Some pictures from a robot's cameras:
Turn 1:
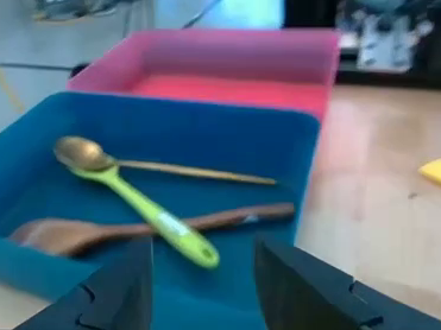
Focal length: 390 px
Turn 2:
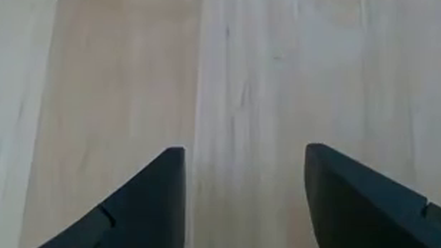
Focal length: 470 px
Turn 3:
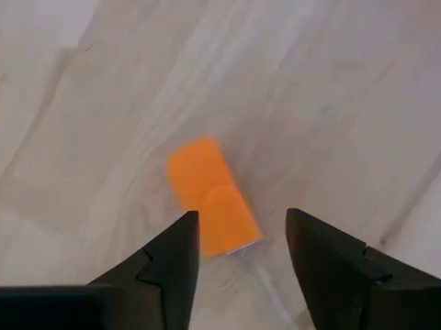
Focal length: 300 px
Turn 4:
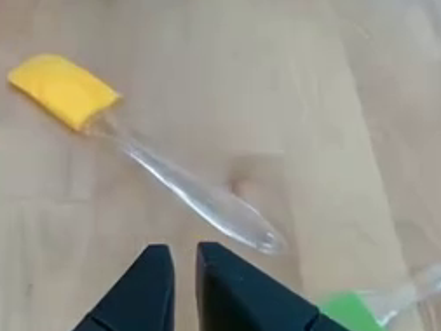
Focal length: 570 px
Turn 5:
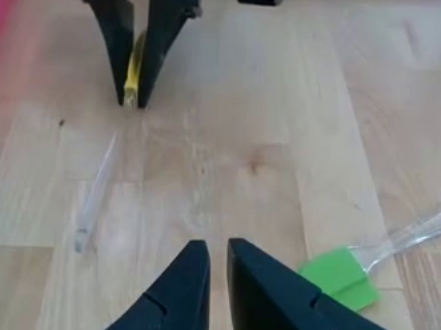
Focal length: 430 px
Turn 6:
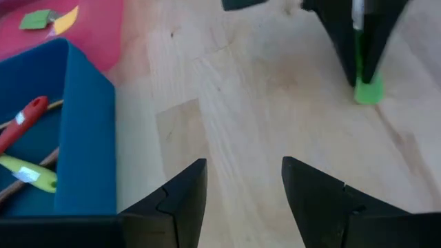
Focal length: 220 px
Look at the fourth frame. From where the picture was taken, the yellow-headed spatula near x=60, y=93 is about 28.9 cm away.
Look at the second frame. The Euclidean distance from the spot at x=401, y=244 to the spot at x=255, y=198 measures 5.9 cm.
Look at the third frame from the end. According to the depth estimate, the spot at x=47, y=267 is 23.5 cm from the camera.
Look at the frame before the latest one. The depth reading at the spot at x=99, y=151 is 26.8 cm.
